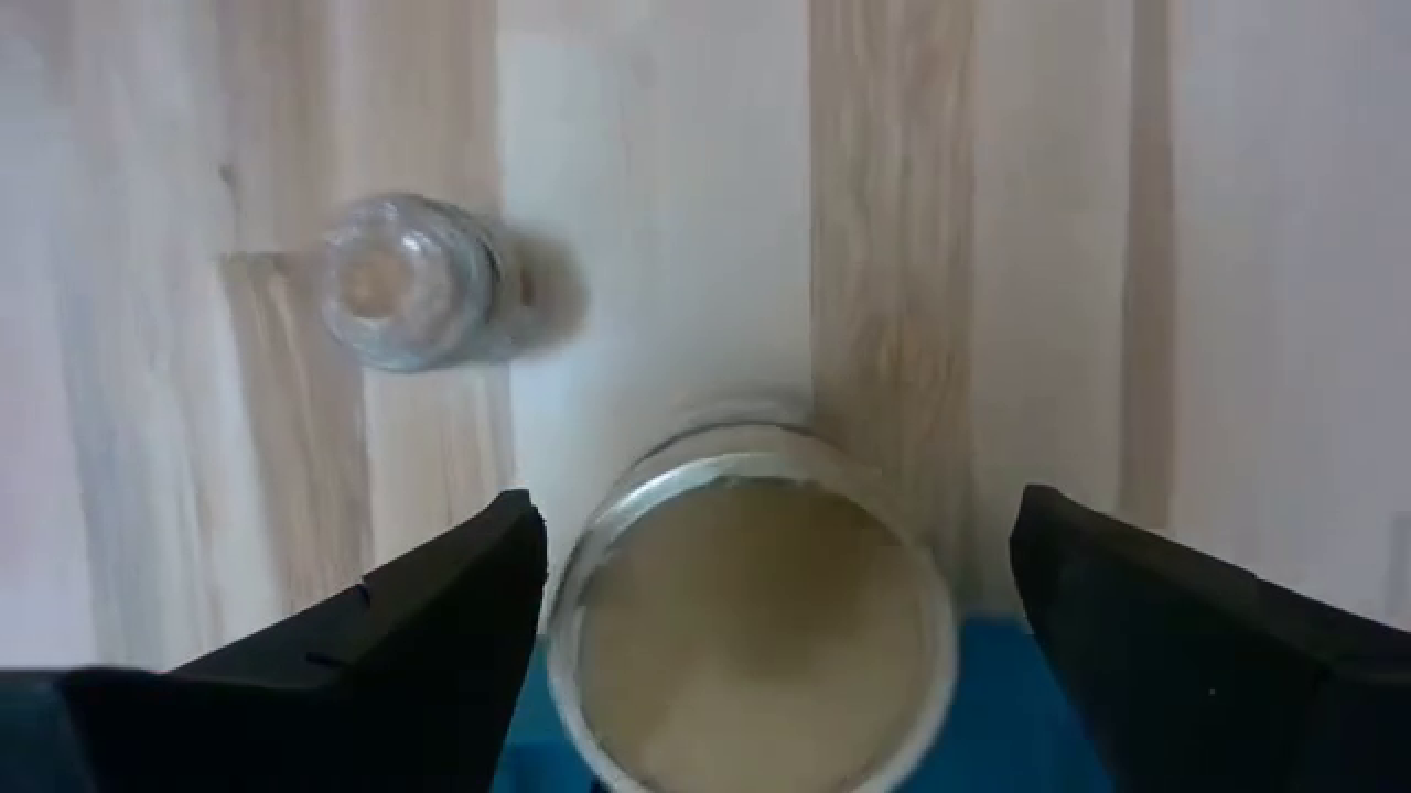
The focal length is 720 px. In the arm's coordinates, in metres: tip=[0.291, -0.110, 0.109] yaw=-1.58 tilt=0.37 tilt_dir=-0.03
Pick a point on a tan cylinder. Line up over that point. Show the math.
Tan cylinder: at (752, 609)
Where the gripper would land: (778, 528)
Offset right in the image ≈ -0.004 m
Offset up in the image ≈ -0.010 m
Image right, in the arm's axes = (cos(yaw), sin(yaw)) = (cos(-1.58), sin(-1.58)) = (-0.009, -1.000)
Image up, in the arm's axes = (-sin(yaw), cos(yaw)) = (1.000, -0.009)
Move = offset right · image right + offset up · image up = -0.004 · (-0.009, -1.000) + (-0.010) · (1.000, -0.009) = (-0.010, 0.004) m
Goal = tip + move = (0.291, -0.110) + (-0.010, 0.004) = (0.281, -0.106) m
Length of the move = √((-0.010)² + 0.004²) = 0.011 m
Lined up to begin with (within 0.02 m)? 0.011 < 0.02, so yes
